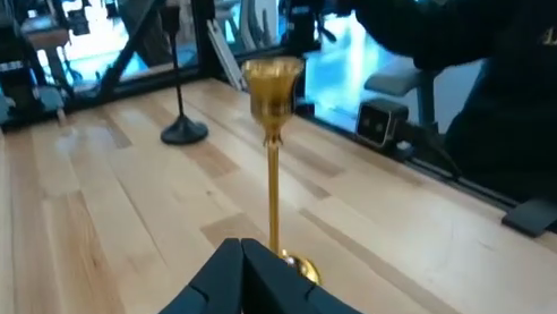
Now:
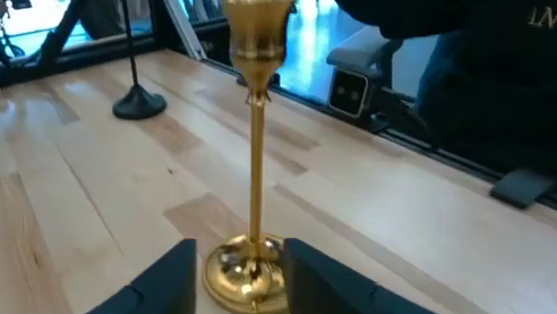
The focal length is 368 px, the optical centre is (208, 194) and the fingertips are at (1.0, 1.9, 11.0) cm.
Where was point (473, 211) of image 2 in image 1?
[485, 237]
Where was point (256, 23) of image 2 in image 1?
[270, 89]
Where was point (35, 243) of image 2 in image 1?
[94, 250]
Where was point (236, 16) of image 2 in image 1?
[254, 85]
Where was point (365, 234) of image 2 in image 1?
[378, 254]
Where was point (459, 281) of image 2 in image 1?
[461, 301]
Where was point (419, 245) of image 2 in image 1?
[430, 267]
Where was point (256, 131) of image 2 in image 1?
[272, 167]
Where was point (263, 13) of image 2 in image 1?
[275, 83]
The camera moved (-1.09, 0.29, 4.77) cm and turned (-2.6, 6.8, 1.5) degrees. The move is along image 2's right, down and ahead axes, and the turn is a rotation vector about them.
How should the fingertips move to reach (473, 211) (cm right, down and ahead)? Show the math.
Same point in image 1: (485, 237)
Lens distortion: small
Corrected for the turn = (485, 237) rotated by (2.6, -6.8, -1.5) degrees = (422, 211)
Disparity in x = 422 - 473 = -51 px
Pixels from centre = 422 - 208 = 214 px
Depth = (focal length * move right - pixels from centre * move ahead) / disparity = (368 * (-1.09) - 214 * 4.77) / (-51) = (-401.12 - 1020.78) / (-51) = -1421.9 / (-51) = 27.9 cm
Right of the camera: about 20.4 cm
Down from the camera: about 1.3 cm
Offset = (right, down, depth) - fingertips = (20.4, 1.3, 27.9) - (1.0, 1.9, 11.0) = (19.4, -0.6, 16.9) cm
Would the fingertips close on that exact spot? no
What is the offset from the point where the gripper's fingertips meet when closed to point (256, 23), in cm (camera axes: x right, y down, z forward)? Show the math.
Same point in image 1: (270, 89)
Lens distortion: small
Corrected for the turn = (270, 89) rotated by (2.6, -6.8, -1.5) degrees = (223, 71)
Disparity in y = 71 - 23 = 48 px
Pixels from centre = 71 - 194 = -123 px
Depth = (focal length * move down - pixels from centre * move ahead) / disparity = (368 * 0.29 - (-123) * 4.77) / 48 = (106.72 - (-586.71)) / 48 = 693.43 / 48 = 14.4 cm
Right of the camera = (x - centre x) * depth / focal length = (256 - 208) * 14.4 / 368 = 1.9 cm
Down from the camera = (y - centre y) * depth / focal length = (23 - 194) * 14.4 / 368 = -6.7 cm
Offset = (right, down, depth) - fingertips = (1.9, -6.7, 14.4) - (1.0, 1.9, 11.0) = (0.9, -8.6, 3.4) cm
Would the fingertips close on that exact spot? no
